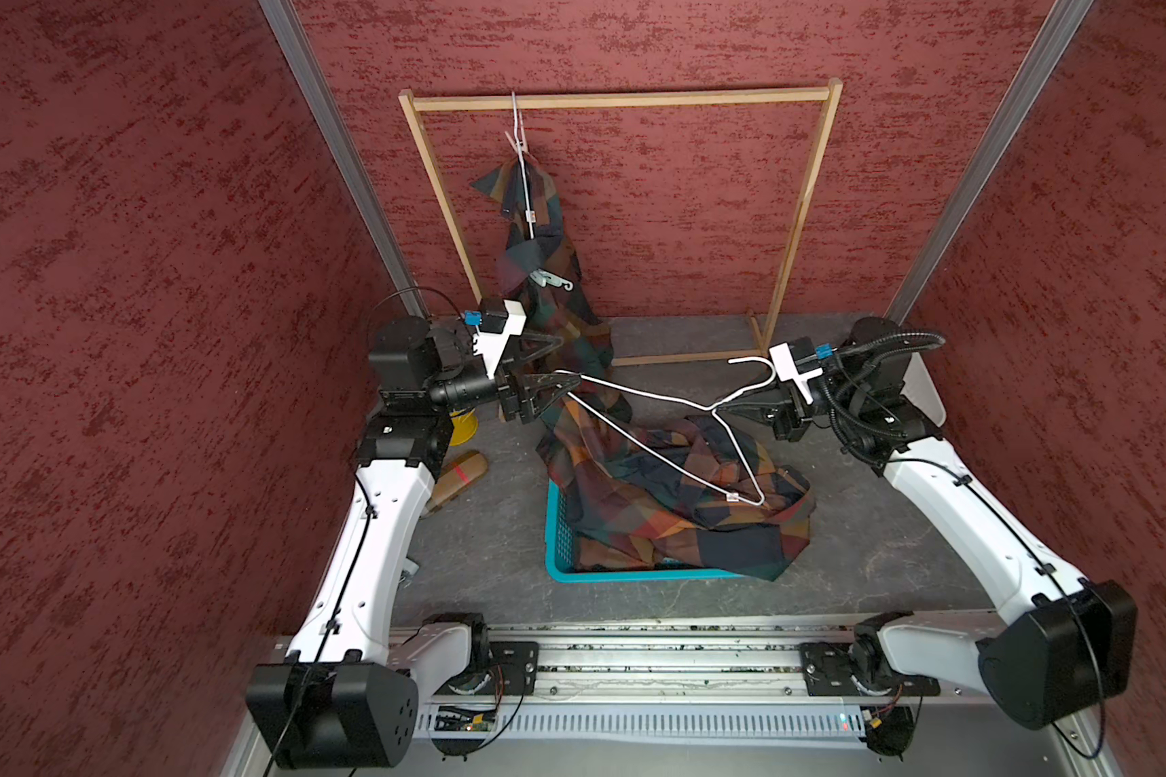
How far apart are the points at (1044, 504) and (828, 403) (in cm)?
51.8
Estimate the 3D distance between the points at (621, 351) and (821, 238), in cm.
51.5
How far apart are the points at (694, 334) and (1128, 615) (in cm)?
90.2
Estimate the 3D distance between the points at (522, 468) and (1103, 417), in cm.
94.8
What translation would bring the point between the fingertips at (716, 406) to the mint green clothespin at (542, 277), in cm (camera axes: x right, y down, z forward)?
-23.4, -17.6, 8.3
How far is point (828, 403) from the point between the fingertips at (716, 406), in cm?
13.6
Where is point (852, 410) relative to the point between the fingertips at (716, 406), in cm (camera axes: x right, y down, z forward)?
15.5, 0.2, -3.9
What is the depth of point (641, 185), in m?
0.977
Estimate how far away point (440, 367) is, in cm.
57.2
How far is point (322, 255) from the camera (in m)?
0.884
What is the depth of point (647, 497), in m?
0.819
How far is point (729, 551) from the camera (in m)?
0.768
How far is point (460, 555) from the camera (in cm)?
86.6
